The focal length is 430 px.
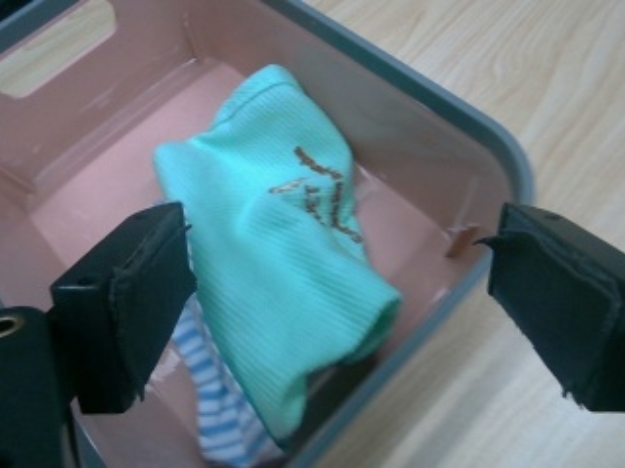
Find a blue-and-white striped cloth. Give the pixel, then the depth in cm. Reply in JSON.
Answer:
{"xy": [215, 410], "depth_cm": 20.5}

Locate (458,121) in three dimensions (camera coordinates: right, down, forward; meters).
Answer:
(0.063, -0.049, 0.185)

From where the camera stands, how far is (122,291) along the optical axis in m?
0.071

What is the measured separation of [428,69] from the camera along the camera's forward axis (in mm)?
296

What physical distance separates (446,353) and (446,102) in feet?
0.412

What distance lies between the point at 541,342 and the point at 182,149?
21.3 centimetres

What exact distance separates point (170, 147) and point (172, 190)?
0.028m

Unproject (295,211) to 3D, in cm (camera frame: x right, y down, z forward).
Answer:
(-0.9, -1.2, 22.3)

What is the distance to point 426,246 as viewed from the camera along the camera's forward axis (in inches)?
9.62

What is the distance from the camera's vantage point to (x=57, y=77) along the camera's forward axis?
258 millimetres

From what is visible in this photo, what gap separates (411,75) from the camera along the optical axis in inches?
7.40

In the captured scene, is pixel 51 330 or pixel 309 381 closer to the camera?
pixel 51 330

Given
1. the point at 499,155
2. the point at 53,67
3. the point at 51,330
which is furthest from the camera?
the point at 53,67

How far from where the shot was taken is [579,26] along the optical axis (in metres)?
0.297

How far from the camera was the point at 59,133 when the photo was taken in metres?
0.279

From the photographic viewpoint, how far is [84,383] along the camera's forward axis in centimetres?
7.3

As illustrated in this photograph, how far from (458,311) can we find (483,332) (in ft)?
0.054

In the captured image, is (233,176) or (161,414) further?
(233,176)
